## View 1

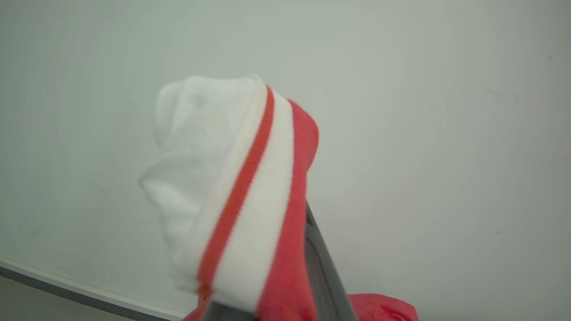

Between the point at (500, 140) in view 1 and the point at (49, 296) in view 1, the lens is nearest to the point at (500, 140) in view 1.
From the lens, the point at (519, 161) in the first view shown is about 43.7 cm away.
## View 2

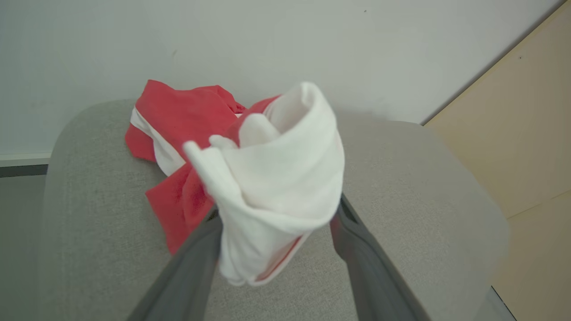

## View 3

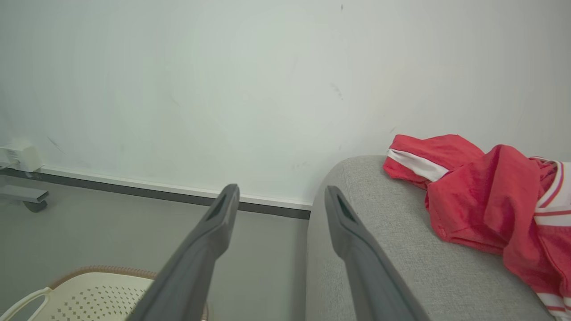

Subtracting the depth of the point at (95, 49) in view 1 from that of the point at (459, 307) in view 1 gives 9.7 cm.
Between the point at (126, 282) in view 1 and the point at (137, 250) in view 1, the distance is 12.2 cm.
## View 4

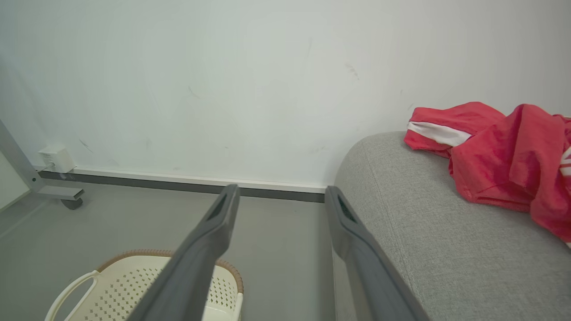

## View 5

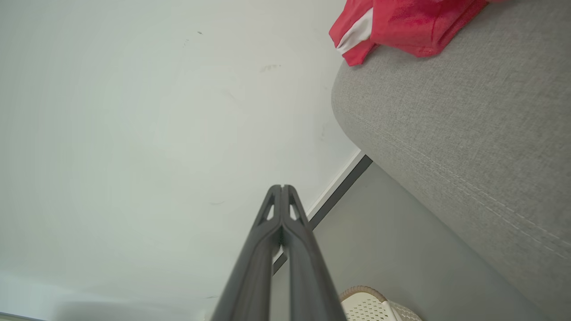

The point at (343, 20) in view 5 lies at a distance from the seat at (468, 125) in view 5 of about 22.7 cm.
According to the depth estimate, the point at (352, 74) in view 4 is 52.0 cm from the camera.
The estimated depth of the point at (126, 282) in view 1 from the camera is 59.5 cm.
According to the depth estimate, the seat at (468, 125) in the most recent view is 16.3 cm from the camera.
